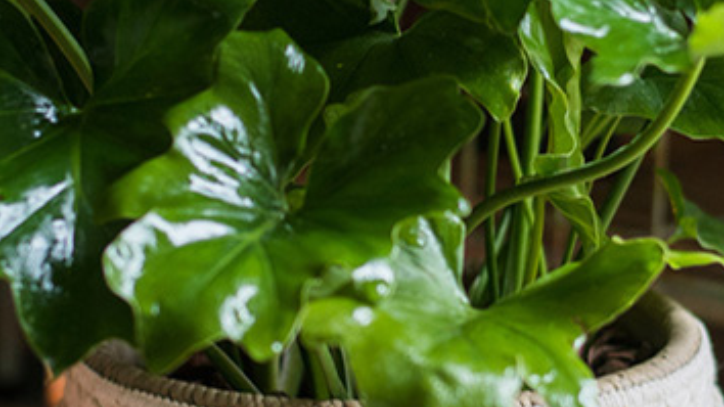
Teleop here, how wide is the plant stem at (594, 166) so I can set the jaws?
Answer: 0.006 m.
